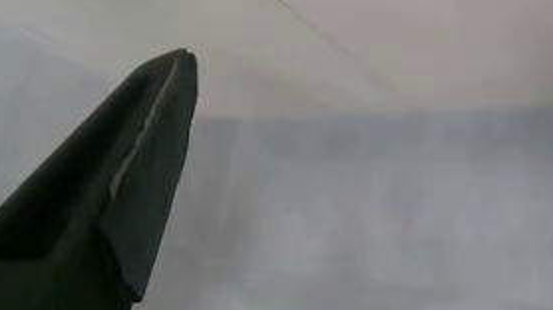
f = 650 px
Checking: how far is the point at (287, 239) from my camera right now in meters? Just the number.
1.096
How far is the point at (58, 94) located from the point at (480, 259) in meters? Just the number.
0.609
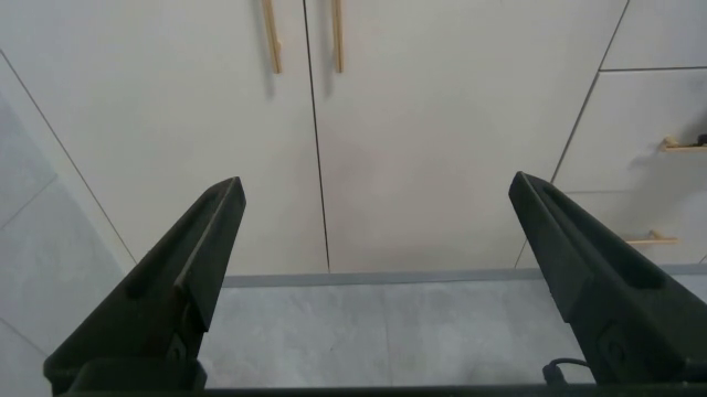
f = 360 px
Checking: how far is the point at (444, 88) from my camera right now in meters? Just the number.
0.498
How far is the point at (61, 203) located from the point at (541, 102) in meters? Just the number.
0.777
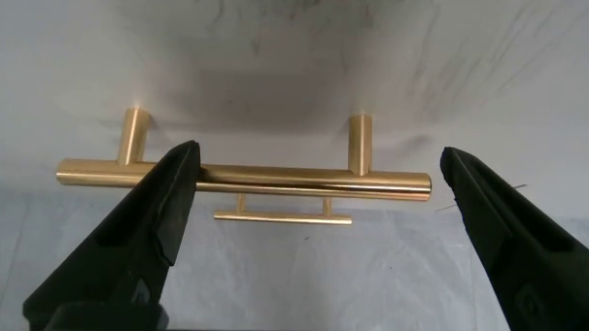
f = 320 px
Checking: how far is the point at (61, 219) from my camera right now in meters? Just the number.
0.560
How far is the point at (28, 228) located from the point at (458, 293) in meters? Just the number.
0.735
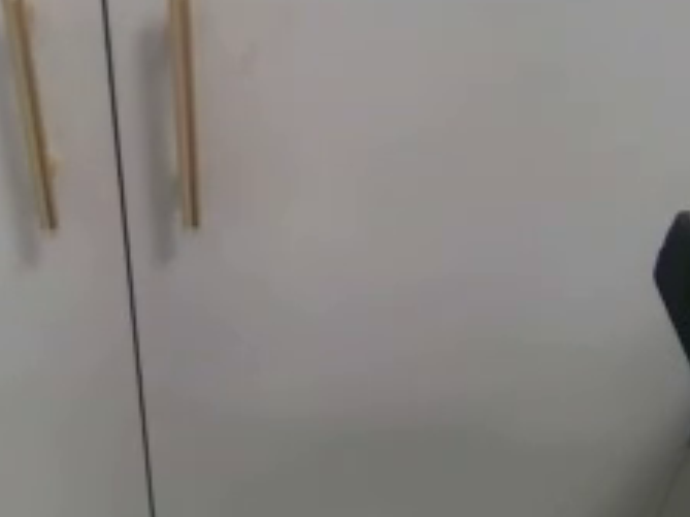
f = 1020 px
Checking: how far is the point at (131, 478) from my camera right now in meters? Just the number.
0.718
How far is the point at (561, 428) located from the point at (100, 44) in meters? Just the number.
0.430
